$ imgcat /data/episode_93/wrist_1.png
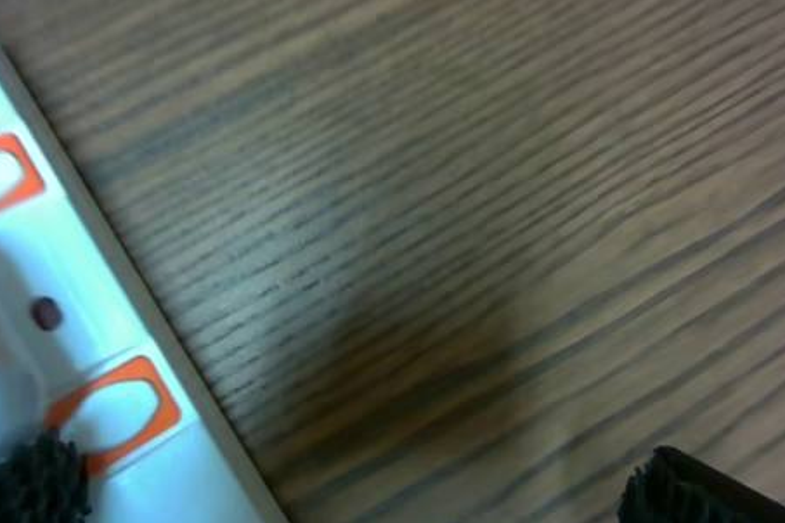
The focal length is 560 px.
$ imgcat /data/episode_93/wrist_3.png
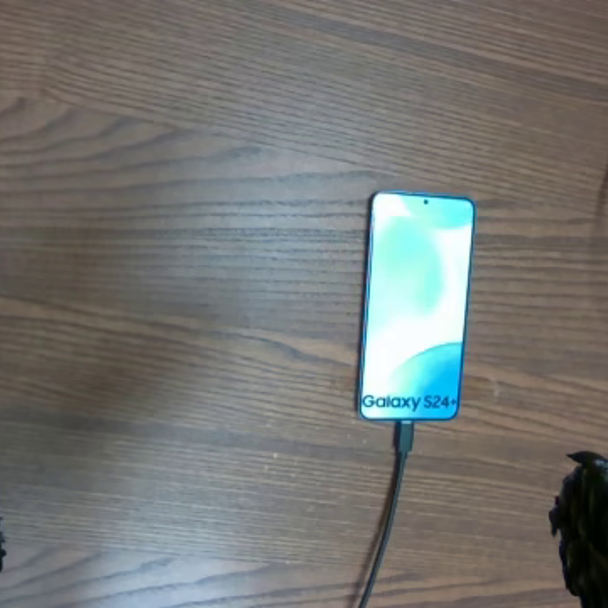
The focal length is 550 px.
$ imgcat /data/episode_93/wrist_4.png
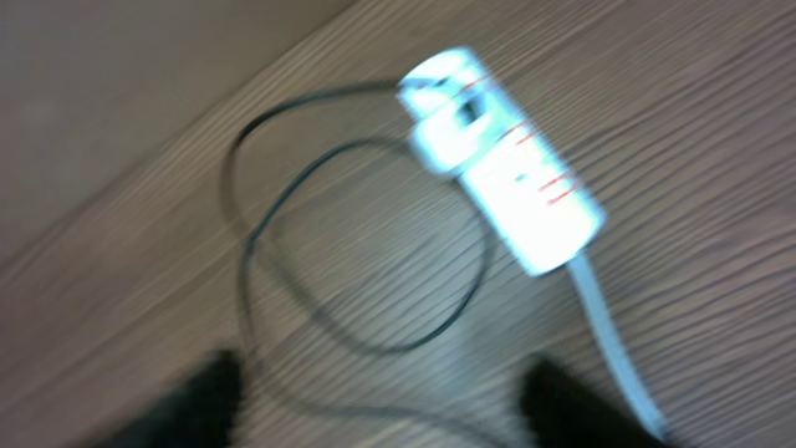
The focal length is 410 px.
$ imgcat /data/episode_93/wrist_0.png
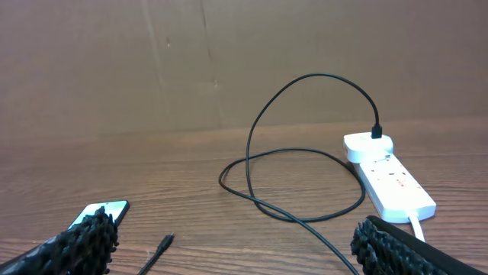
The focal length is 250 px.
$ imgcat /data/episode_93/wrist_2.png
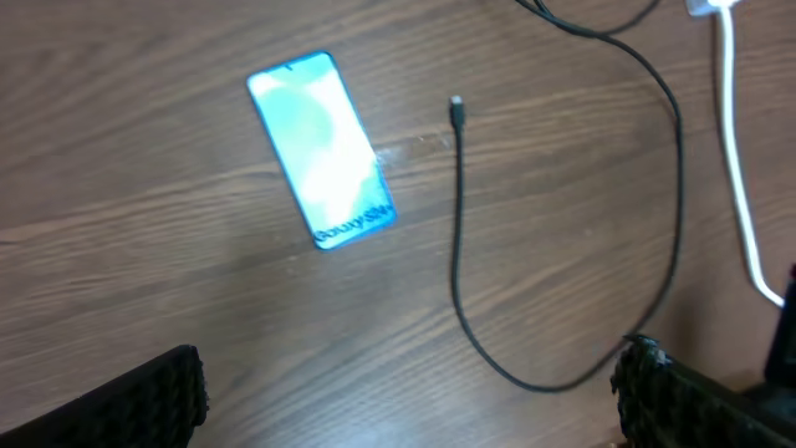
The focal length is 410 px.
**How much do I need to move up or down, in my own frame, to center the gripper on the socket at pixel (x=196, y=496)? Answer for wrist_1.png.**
down 12 millimeters

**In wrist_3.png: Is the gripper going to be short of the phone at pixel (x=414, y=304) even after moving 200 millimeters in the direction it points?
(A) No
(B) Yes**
(B) Yes

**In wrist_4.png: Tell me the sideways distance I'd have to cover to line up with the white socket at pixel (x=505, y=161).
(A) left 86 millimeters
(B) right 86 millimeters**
(B) right 86 millimeters

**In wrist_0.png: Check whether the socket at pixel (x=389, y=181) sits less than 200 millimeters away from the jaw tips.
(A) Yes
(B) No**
(B) No

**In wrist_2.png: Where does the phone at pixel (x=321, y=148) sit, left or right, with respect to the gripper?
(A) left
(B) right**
(A) left

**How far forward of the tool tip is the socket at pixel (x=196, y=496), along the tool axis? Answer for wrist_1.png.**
6 millimeters

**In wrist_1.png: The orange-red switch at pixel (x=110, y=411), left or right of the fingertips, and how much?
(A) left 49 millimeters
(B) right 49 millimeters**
(A) left 49 millimeters

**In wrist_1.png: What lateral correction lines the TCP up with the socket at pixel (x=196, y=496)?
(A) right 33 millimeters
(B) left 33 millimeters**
(B) left 33 millimeters

